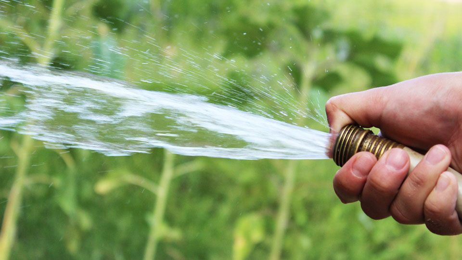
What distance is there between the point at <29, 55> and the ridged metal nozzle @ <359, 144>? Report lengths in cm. Somewhere around 25.7 centimeters.
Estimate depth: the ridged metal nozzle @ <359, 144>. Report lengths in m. Estimated at 0.467 meters.
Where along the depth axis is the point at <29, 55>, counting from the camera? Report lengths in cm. Depth: 59.1 centimeters.
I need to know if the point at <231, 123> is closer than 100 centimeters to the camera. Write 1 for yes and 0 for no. 1
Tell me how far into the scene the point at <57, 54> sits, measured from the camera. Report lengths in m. Estimated at 0.604 meters.
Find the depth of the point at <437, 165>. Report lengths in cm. Somewhere near 46.3 centimeters.
